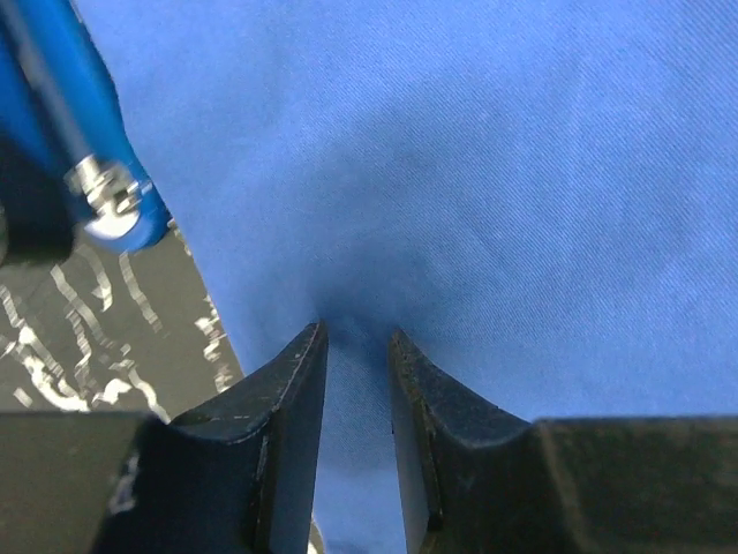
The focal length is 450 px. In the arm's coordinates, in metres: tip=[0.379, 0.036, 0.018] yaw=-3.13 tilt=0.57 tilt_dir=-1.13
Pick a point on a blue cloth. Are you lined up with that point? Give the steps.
Blue cloth: pixel (498, 179)
Going straight down, the gripper lands at: (358, 332)
Offset right in the image ≈ 0.041 m
Offset up in the image ≈ 0.053 m
Image right, in the arm's axes = (cos(yaw), sin(yaw)) = (cos(-3.13), sin(-3.13)) = (-1.000, -0.012)
Image up, in the arm's axes = (-sin(yaw), cos(yaw)) = (0.012, -1.000)
Move = offset right × image right + offset up × image up = 0.041 × (-1.000, -0.012) + 0.053 × (0.012, -1.000) = (-0.040, -0.053) m
New position = tip + move = (0.379, 0.036) + (-0.040, -0.053) = (0.339, -0.017) m
Distance to move = √((-0.040)² + (-0.053)²) = 0.066 m
Lined up (within 0.02 m)? 0.066 ≥ 0.02, so no
